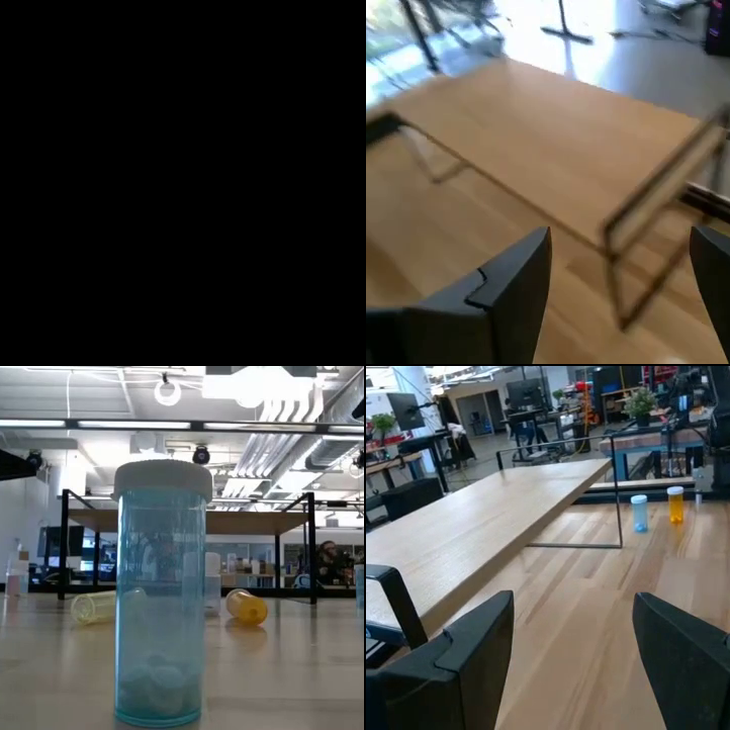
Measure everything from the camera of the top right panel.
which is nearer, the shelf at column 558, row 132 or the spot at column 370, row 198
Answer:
shelf at column 558, row 132
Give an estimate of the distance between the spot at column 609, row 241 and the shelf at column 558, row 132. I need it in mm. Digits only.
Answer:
176
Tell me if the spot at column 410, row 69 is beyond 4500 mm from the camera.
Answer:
No.
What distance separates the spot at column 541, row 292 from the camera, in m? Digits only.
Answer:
0.090
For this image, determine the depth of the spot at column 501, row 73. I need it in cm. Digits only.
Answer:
51.5
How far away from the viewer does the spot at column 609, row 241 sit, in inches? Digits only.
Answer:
9.2
